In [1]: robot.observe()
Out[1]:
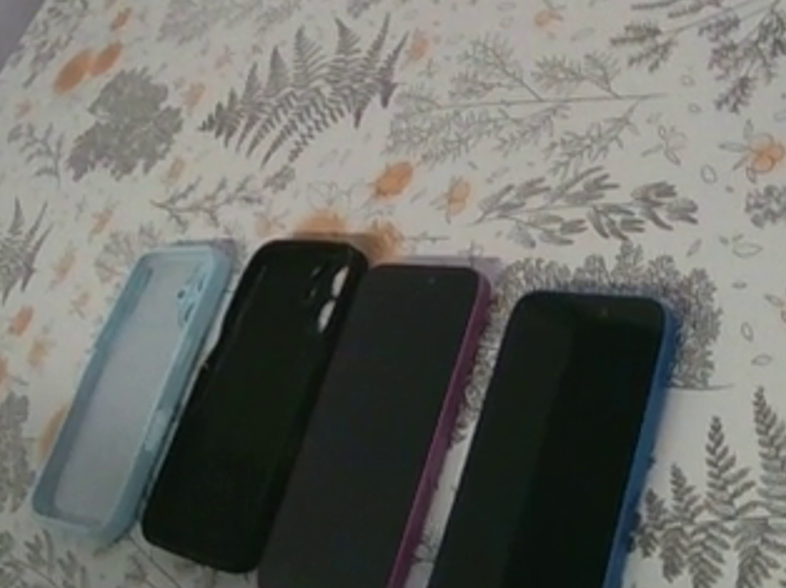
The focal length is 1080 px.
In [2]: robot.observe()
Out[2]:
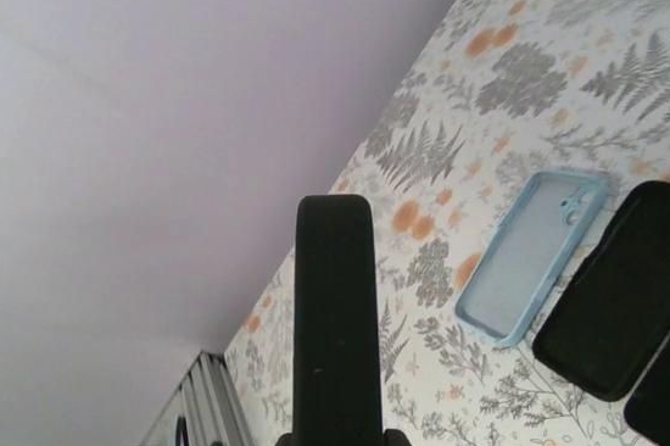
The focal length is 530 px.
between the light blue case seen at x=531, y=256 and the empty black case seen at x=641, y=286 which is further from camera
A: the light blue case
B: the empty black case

A

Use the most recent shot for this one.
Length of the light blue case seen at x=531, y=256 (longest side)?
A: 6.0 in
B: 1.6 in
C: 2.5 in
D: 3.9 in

A

